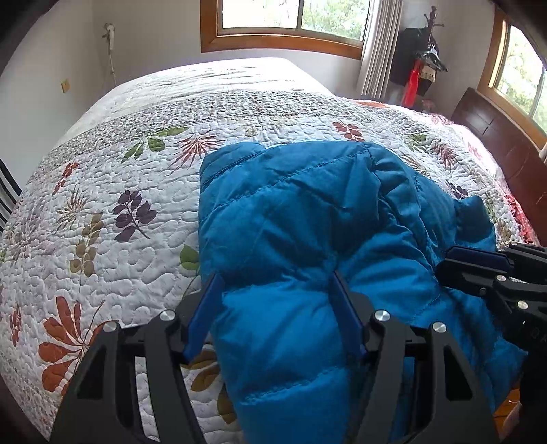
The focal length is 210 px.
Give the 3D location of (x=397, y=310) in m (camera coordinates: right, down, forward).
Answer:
(0.071, 0.050, 0.099)

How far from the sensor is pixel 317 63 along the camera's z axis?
145.0 cm

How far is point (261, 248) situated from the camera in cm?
13.0

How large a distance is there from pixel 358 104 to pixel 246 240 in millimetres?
584

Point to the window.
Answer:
(291, 20)

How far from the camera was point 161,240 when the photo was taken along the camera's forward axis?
20.1 cm

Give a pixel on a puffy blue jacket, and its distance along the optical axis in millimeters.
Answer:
[291, 212], 137 millimeters

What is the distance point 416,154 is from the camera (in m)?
0.385

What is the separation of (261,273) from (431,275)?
116 mm

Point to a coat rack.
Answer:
[424,57]

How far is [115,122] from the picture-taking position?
389mm

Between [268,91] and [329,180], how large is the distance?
0.456 meters

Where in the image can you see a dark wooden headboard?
(495, 136)

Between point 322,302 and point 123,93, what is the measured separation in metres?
1.037

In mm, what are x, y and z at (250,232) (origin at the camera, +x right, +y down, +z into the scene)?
(-15, 5, 134)

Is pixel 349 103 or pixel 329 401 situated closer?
pixel 329 401

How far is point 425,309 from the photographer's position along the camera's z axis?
0.096m

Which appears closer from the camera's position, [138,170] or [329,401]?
[329,401]

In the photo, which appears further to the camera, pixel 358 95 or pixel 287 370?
pixel 358 95

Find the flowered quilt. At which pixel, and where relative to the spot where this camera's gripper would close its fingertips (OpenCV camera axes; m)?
(119, 204), offset (-0.209, -0.062, 0.097)

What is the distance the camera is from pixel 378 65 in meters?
1.354

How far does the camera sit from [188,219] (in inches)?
8.63
